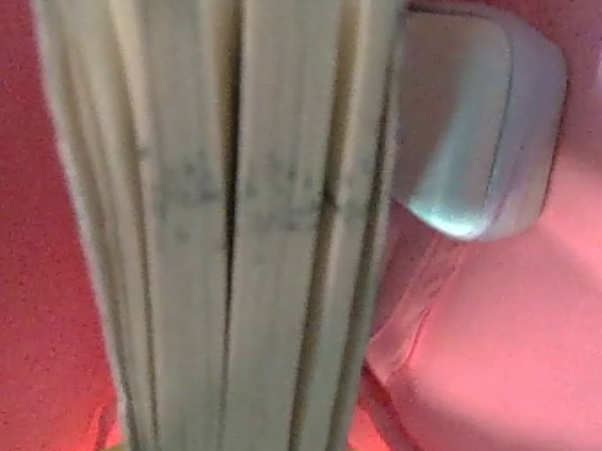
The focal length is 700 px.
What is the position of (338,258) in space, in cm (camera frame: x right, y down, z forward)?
(0.3, 0.2, 5.4)

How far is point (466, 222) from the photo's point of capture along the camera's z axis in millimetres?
247

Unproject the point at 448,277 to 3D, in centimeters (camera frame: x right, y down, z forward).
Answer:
(5.8, 2.1, 28.7)

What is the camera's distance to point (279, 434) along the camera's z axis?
55mm

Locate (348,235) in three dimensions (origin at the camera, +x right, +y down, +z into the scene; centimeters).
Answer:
(0.3, 0.1, 5.4)

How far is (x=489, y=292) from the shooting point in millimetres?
268

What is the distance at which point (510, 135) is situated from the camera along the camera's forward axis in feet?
0.768

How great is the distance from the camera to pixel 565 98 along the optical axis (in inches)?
9.43

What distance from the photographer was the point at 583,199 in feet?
0.770

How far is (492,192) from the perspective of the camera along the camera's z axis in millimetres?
242

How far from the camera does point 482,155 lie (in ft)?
0.781

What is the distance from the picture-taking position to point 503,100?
22.8cm
